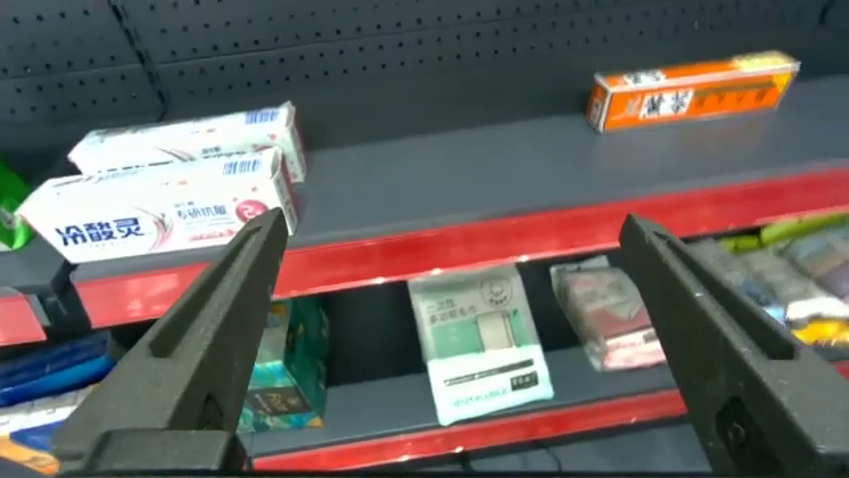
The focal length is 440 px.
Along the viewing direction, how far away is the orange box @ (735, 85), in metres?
about 0.408 m
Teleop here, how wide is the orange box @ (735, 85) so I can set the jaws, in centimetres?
about 5.2 cm
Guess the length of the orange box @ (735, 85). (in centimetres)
about 18.7 cm
